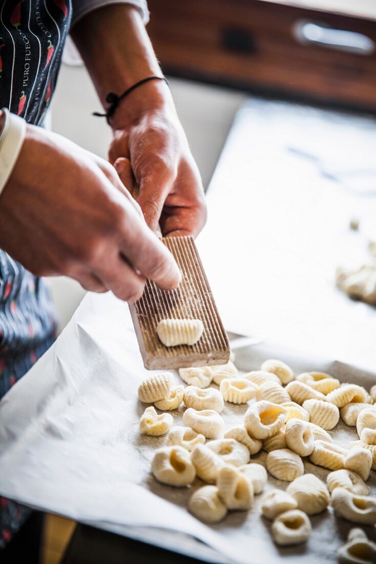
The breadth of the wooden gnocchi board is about 7.7 centimetres.
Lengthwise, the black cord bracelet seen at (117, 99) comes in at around 8.4 centimetres.
